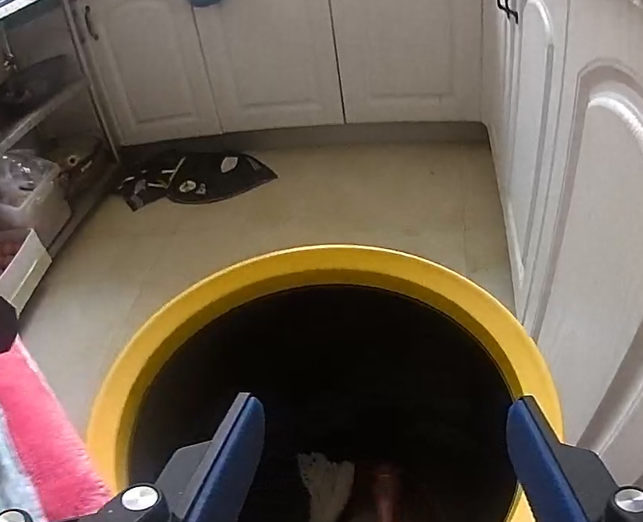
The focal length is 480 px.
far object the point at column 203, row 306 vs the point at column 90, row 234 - The point at column 90, row 234.
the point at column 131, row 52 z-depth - 4.4 feet.
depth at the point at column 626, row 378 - 0.9 feet.
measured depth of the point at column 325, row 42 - 4.1 feet.
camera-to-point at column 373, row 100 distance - 4.4 feet.
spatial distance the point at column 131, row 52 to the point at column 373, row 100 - 2.6 feet.
